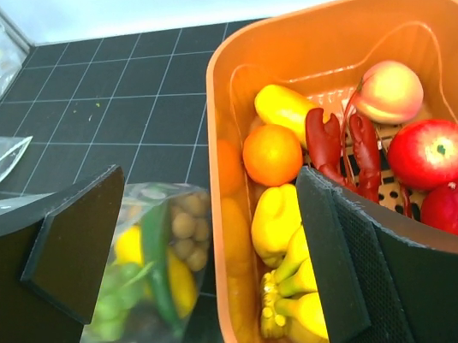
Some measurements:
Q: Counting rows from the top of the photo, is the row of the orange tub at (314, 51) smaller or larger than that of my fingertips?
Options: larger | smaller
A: smaller
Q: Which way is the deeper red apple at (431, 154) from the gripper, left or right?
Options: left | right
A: right
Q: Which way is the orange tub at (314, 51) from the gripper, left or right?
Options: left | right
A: right
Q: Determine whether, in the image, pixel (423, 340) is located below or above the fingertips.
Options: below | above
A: below
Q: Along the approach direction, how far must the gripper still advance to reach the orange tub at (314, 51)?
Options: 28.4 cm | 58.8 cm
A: 28.4 cm
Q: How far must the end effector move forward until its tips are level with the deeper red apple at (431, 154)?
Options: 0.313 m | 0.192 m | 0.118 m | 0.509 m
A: 0.118 m
